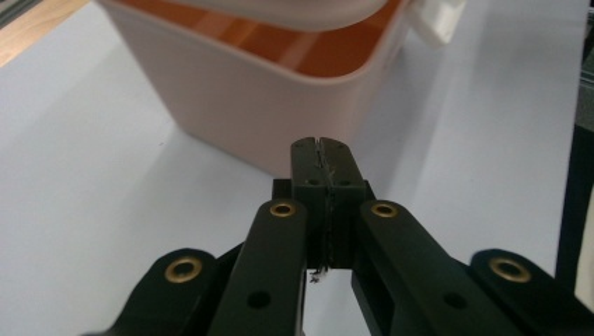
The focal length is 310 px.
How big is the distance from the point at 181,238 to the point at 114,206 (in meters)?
0.060

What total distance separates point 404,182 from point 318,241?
0.581 feet

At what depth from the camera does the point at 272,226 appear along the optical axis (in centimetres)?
7.0

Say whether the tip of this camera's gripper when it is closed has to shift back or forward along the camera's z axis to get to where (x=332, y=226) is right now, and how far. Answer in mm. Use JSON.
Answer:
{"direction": "back", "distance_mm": 24}

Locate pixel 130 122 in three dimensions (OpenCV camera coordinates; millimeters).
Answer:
(-146, -40, 265)

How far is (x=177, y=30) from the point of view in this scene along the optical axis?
14.3 centimetres

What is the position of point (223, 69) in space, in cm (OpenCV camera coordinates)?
(-3.7, -5.0, 15.3)

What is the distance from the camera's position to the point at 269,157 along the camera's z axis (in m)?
0.216

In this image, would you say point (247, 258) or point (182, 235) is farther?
point (182, 235)

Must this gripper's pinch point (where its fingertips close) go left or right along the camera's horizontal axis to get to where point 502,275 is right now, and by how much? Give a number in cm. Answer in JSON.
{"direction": "right", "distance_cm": 3.5}

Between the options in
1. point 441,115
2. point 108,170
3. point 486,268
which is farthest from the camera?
point 441,115

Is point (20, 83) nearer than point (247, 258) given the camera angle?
No

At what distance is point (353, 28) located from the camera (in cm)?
32.2

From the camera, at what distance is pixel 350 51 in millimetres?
307

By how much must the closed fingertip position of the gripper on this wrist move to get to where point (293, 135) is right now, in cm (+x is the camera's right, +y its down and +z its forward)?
(-0.7, -1.5, 6.9)

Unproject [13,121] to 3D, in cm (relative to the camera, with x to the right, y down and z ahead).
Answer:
(-25.0, -4.2, 26.6)

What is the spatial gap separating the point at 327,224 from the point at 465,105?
0.839 feet

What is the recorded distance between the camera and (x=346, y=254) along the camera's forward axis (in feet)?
0.280

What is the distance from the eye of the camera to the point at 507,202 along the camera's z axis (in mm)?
237

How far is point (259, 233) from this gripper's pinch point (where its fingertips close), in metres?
0.046

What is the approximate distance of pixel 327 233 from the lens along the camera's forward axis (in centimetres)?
8.4

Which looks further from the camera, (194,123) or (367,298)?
(194,123)

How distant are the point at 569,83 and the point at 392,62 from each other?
173mm

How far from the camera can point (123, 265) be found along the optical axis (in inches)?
8.30

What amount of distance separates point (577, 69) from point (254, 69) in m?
0.346

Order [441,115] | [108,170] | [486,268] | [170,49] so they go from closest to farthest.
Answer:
[486,268] < [170,49] < [108,170] < [441,115]

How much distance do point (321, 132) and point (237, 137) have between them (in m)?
0.073
